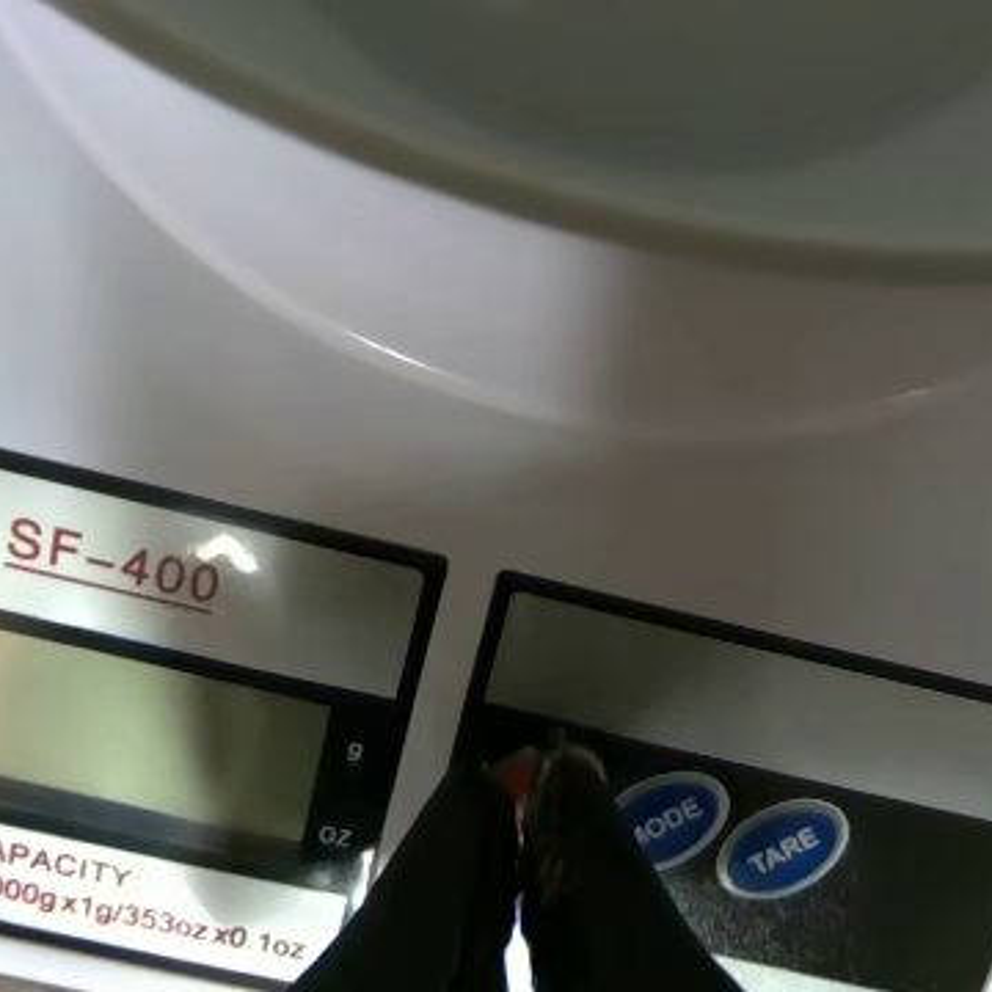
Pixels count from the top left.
In an unaltered print of this photo, which half, left or right, should you tell a friend to check for the part of the white scale @ (191,555)?
left
In a right-to-left scan of the image, is the white scale @ (191,555) met before or after the midpoint?
after
